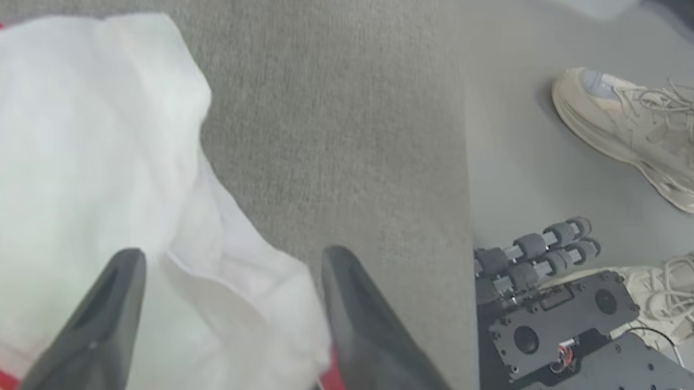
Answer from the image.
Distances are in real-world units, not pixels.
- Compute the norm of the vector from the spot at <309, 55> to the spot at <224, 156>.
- 6.9 cm
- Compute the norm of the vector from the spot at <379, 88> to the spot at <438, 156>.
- 4.1 cm
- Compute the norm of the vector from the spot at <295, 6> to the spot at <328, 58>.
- 3.0 cm
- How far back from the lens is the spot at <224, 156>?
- 17.1 cm
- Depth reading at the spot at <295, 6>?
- 22.2 cm
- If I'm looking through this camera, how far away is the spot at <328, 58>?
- 21.8 cm
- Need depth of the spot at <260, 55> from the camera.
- 20.0 cm
